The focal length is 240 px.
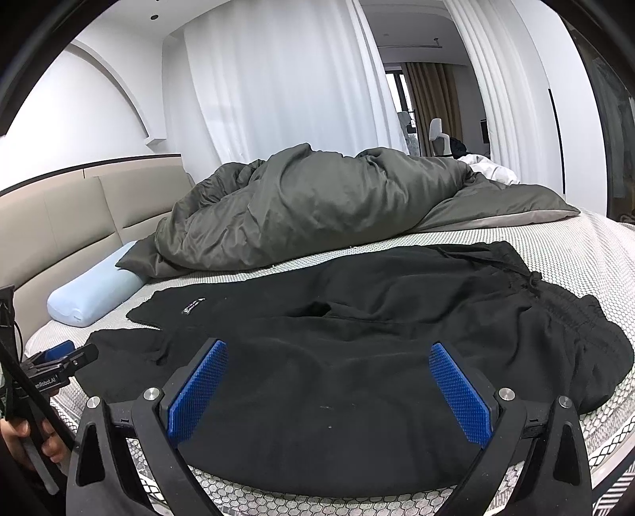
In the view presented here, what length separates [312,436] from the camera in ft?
0.53

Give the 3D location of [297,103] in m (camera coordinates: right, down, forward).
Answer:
(-0.212, -1.254, 1.516)

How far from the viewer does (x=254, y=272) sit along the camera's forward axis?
68.7 centimetres

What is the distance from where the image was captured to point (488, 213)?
1.835ft

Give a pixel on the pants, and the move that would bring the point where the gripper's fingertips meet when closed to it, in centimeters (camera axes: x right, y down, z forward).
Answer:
(357, 357), offset (3.1, 5.3, 10.8)

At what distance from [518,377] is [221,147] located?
6.904ft

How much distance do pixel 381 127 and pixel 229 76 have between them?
128.5 centimetres

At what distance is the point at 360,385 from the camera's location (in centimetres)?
20.4

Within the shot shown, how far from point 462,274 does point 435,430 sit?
0.26m

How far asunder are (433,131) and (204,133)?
7.344ft

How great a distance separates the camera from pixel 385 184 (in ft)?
2.06

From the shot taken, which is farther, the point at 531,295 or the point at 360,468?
the point at 531,295

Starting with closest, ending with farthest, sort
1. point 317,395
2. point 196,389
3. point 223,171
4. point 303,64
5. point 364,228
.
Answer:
1. point 196,389
2. point 317,395
3. point 364,228
4. point 223,171
5. point 303,64

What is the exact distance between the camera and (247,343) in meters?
0.29

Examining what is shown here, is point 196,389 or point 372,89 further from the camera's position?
point 372,89

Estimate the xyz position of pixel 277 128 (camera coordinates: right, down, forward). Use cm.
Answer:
(-37.3, -107.8, 161.7)

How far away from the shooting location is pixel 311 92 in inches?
58.00

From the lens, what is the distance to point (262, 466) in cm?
13.9
